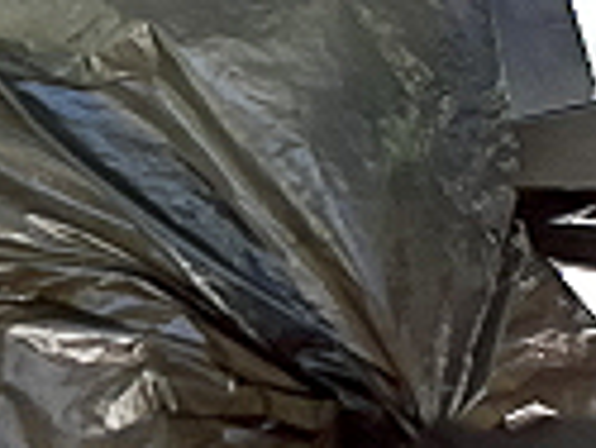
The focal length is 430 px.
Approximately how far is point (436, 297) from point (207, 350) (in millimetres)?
68

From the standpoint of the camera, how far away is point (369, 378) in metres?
0.119

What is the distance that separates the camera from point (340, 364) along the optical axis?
121mm

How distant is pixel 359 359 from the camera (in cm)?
11.9

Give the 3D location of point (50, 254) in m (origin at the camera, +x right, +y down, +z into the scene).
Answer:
(-0.077, 0.010, 0.134)

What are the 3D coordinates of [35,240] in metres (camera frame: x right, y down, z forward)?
(-0.081, 0.005, 0.135)

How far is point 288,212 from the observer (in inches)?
4.84

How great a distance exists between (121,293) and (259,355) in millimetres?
46

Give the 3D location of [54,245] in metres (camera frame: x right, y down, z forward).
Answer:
(-0.075, 0.007, 0.134)

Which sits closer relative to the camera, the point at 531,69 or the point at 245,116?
the point at 245,116

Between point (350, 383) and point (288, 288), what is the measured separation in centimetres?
3.2

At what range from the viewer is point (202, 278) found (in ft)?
0.426

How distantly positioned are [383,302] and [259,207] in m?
0.044

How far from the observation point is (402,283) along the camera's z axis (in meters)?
0.121

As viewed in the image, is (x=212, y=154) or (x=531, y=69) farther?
(x=531, y=69)

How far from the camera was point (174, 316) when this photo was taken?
0.424 feet

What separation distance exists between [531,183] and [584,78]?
0.471 m

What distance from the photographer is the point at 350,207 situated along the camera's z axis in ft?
0.402

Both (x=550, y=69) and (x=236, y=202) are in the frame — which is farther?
(x=550, y=69)

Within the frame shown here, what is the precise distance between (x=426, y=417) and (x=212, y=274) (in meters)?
0.072

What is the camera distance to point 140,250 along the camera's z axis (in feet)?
0.435
